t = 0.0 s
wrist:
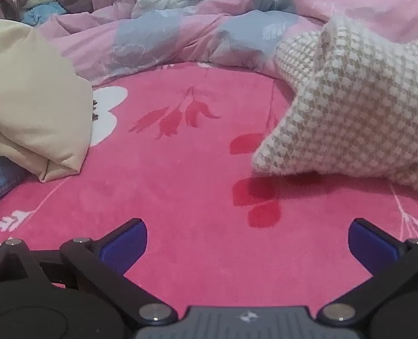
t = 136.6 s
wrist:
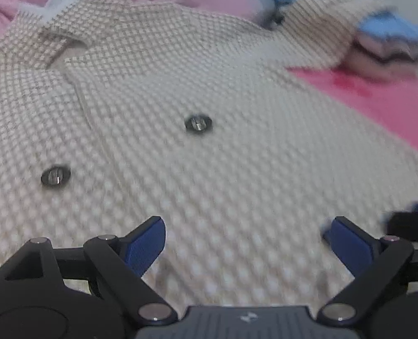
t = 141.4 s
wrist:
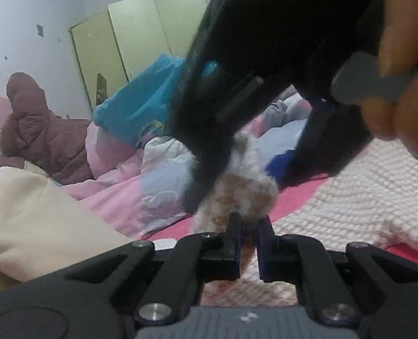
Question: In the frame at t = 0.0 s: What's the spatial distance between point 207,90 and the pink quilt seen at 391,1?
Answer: 0.409 metres

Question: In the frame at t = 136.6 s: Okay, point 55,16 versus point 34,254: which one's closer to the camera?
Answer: Point 34,254

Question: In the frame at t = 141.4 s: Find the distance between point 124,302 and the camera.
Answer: 0.074 metres

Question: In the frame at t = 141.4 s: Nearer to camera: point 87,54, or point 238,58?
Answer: Point 238,58

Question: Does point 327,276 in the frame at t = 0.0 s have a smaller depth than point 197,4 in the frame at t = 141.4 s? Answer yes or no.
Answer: Yes

